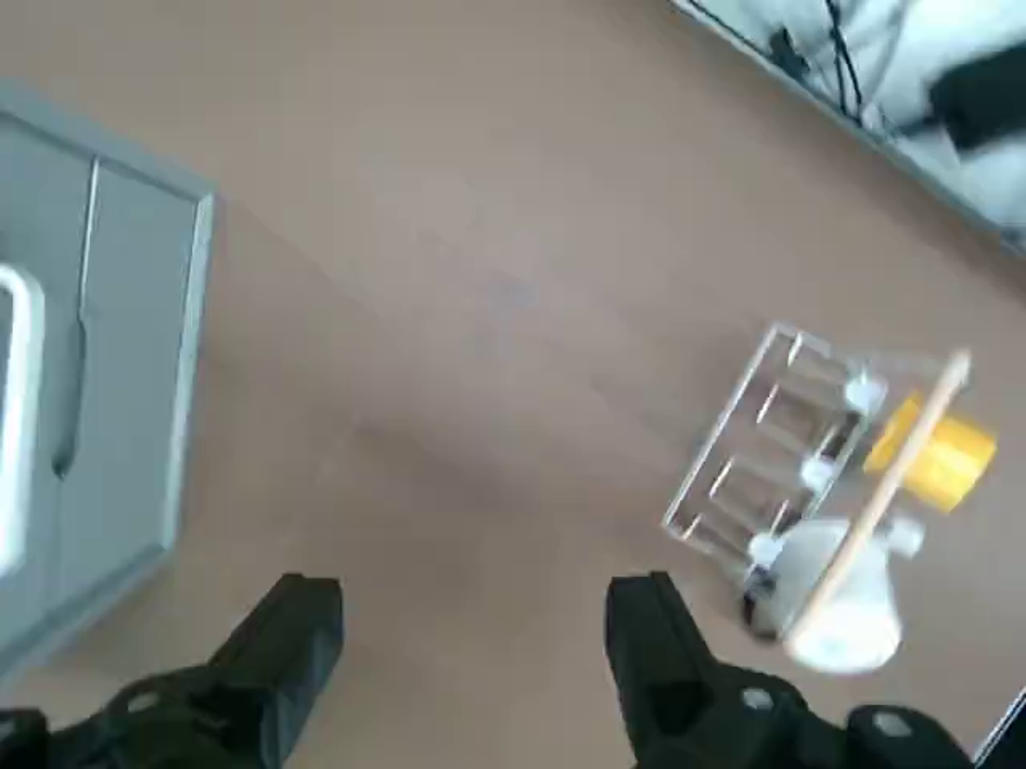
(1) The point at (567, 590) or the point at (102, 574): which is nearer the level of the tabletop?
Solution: The point at (567, 590) is lower.
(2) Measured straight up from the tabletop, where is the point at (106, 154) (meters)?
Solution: Its height is 0.150 m.
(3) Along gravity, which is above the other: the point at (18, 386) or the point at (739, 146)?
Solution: The point at (18, 386) is higher.
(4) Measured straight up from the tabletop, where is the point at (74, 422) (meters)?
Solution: It's 0.153 m up.
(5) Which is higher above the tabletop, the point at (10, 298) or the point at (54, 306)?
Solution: The point at (10, 298) is higher.
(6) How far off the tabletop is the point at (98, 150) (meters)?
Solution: It's 0.156 m up.
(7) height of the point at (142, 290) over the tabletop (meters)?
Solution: It's 0.088 m up.
